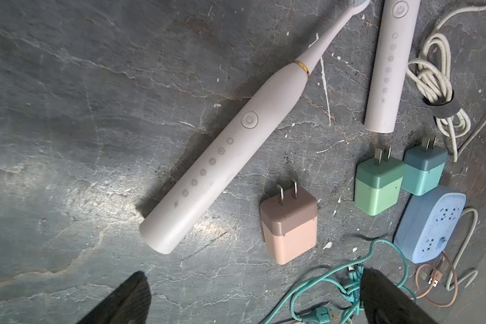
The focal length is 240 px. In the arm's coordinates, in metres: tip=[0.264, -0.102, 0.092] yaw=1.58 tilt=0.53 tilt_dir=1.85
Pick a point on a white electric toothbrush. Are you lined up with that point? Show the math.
White electric toothbrush: pixel (230, 148)
Going straight down, the gripper lands at: (209, 211)
Offset right in the image ≈ 0.016 m
Offset up in the image ≈ 0.035 m
Image right, in the arm's axes = (cos(yaw), sin(yaw)) = (cos(1.58), sin(1.58)) = (-0.009, 1.000)
Image up, in the arm's axes = (-sin(yaw), cos(yaw)) = (-1.000, -0.009)
Move = offset right · image right + offset up · image up = 0.016 · (-0.009, 1.000) + 0.035 · (-1.000, -0.009) = (-0.035, 0.016) m
Target = tip + move = (0.264, -0.102) + (-0.035, 0.016) = (0.229, -0.086) m
Length of the move = √((-0.035)² + 0.016²) = 0.038 m
Lined up (within 0.02 m)? 0.038 ≥ 0.02, so no
